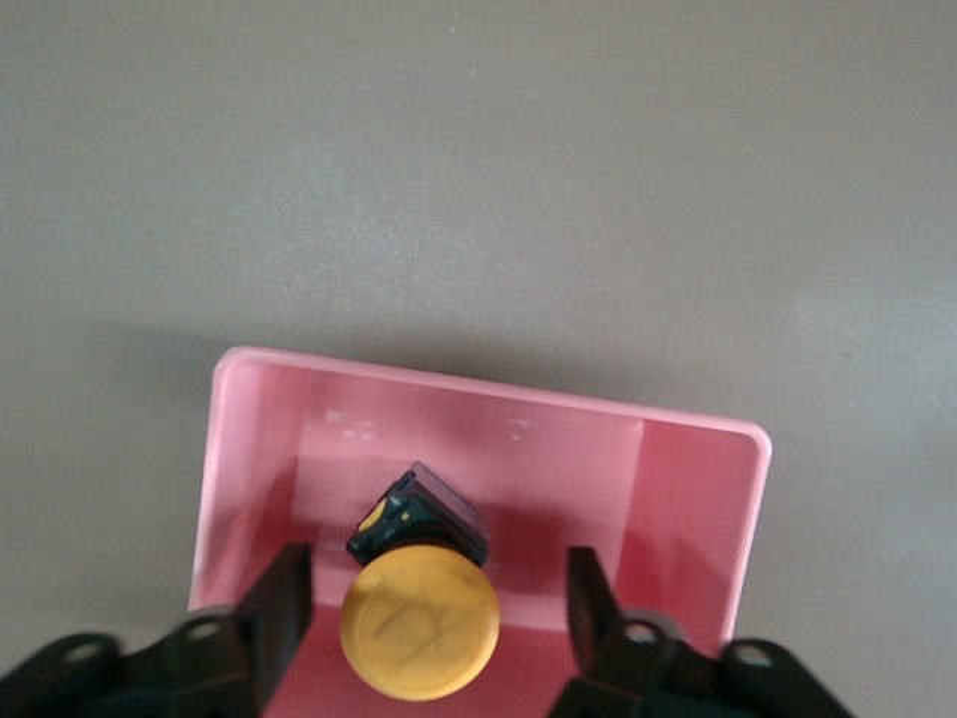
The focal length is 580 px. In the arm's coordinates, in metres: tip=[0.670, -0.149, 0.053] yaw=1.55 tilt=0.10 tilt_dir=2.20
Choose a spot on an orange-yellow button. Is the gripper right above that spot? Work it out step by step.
Orange-yellow button: at (419, 617)
Where the gripper would land: (444, 572)
Offset right in the image ≈ -0.007 m
Offset up in the image ≈ 0.000 m
Image right, in the arm's axes = (cos(yaw), sin(yaw)) = (cos(1.55), sin(1.55)) = (0.021, 1.000)
Image up, in the arm's axes = (-sin(yaw), cos(yaw)) = (-1.000, 0.021)
Move = offset right * image right + offset up * image up = -0.007 * (0.021, 1.000) + 0.000 * (-1.000, 0.021) = (0.000, -0.007) m
Goal = tip + move = (0.670, -0.149) + (0.000, -0.007) = (0.670, -0.156) m
Length of the move = sqrt(0.000^2 + (-0.007)^2) = 0.007 m
Lined up (within 0.02 m)? 0.007 < 0.02, so yes
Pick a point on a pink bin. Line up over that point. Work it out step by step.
Pink bin: at (697, 510)
Where the gripper would land: (444, 572)
Offset right in the image ≈ 0.080 m
Offset up in the image ≈ 0.011 m
Image right, in the arm's axes = (cos(yaw), sin(yaw)) = (cos(1.55), sin(1.55)) = (0.021, 1.000)
Image up, in the arm's axes = (-sin(yaw), cos(yaw)) = (-1.000, 0.021)
Move = offset right * image right + offset up * image up = 0.080 * (0.021, 1.000) + 0.011 * (-1.000, 0.021) = (-0.009, 0.080) m
Goal = tip + move = (0.670, -0.149) + (-0.009, 0.080) = (0.661, -0.069) m
Length of the move = sqrt((-0.009)^2 + 0.080^2) = 0.081 m
Lined up already (within 0.02 m)? 0.081 >= 0.02, so no
